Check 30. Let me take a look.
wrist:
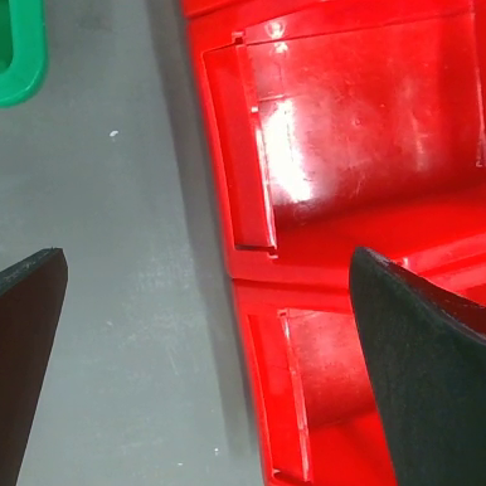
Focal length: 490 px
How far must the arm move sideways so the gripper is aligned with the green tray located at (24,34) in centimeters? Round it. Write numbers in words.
left by seven centimetres

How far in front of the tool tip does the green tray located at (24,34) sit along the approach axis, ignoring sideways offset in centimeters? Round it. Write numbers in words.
eight centimetres

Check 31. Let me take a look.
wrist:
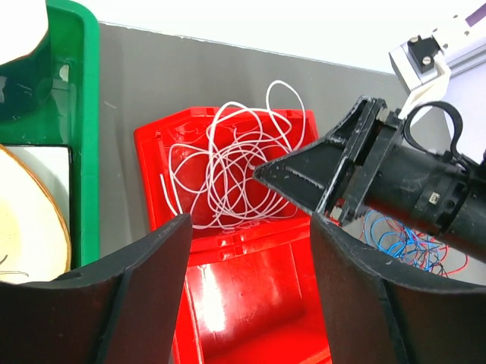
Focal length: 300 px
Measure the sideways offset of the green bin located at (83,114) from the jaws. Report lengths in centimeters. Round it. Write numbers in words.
left by thirteen centimetres

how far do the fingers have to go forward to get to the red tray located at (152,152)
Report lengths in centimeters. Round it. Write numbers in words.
eleven centimetres

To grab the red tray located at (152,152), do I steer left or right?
left

